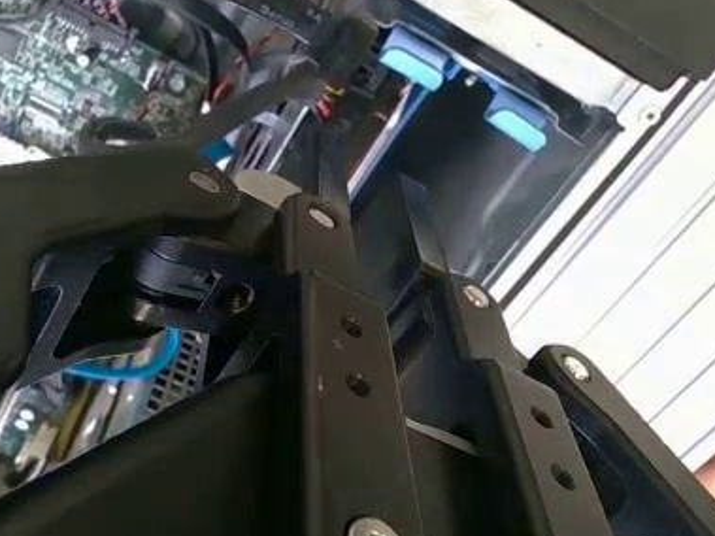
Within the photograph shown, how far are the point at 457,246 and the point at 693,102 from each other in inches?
6.97

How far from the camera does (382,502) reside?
7.2 cm

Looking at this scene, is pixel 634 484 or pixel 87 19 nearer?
pixel 634 484

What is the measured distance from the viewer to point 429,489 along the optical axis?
0.087m

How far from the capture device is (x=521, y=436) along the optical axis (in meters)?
0.090

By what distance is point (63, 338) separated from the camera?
98 mm

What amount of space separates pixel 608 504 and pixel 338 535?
0.183 ft

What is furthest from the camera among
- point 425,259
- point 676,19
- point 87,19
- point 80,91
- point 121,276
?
point 80,91

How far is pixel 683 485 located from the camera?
0.103 m

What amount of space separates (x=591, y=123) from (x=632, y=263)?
0.231 metres

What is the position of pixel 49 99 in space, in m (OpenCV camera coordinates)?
(-0.139, -0.076, 0.328)

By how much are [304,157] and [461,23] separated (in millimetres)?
50

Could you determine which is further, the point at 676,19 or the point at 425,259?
the point at 676,19

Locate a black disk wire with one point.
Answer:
[240,104]

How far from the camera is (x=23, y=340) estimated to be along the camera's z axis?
7.0 cm

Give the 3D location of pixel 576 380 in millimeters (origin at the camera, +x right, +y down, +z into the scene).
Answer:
(33, 17, 116)

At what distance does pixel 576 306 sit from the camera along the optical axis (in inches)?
16.48

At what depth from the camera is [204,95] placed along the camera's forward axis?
327 millimetres
